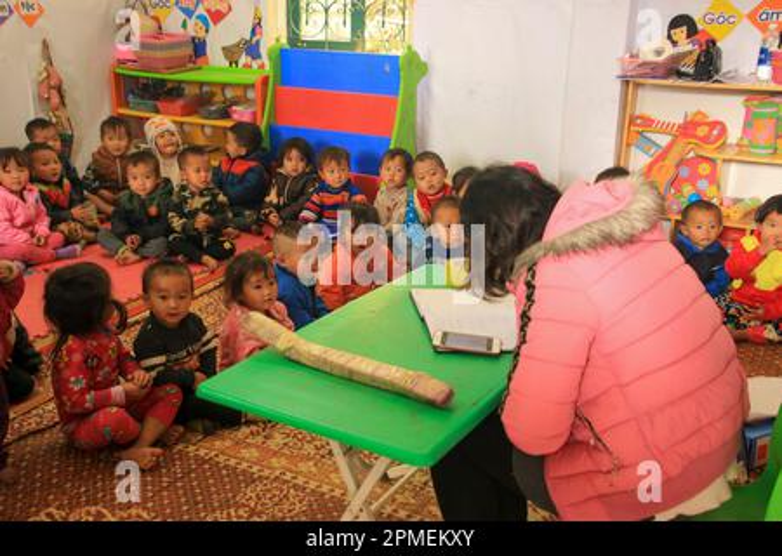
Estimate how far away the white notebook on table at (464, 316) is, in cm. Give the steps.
Opposite edges: (416, 307), (517, 317)
Actual span ≈ 26.0 cm
Span in pixels = √((517 - 416)² + (317 - 307)²) = 101 px
Focal length ≈ 790 px
Depth = focal length · actual span / span in pixels = 790 · 26.0 / 101 = 203.4 cm
